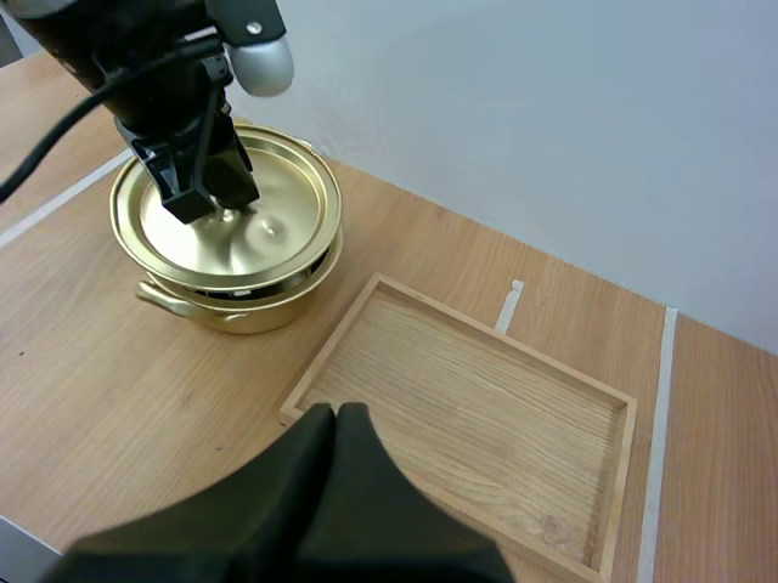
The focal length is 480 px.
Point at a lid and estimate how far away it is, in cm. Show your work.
Location: (249, 248)
Opposite edges: (123, 246), (335, 179)
Size in the image = √((335 − 123)² + (246 − 179)²) = 222 px
Actual size ≈ 17.2 cm
Depth = focal length × actual size ÷ size in the image = 480 × 17.2 ÷ 222 = 37.2 cm
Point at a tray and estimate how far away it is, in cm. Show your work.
Location: (514, 440)
Opposite edges: (325, 343), (621, 501)
Size in the image = √((621 − 325)² + (501 − 343)²) = 336 px
Actual size ≈ 25.9 cm
Depth = focal length × actual size ÷ size in the image = 480 × 25.9 ÷ 336 = 37.0 cm
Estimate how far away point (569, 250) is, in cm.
51.5
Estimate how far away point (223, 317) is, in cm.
35.2
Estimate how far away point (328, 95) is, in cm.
50.8
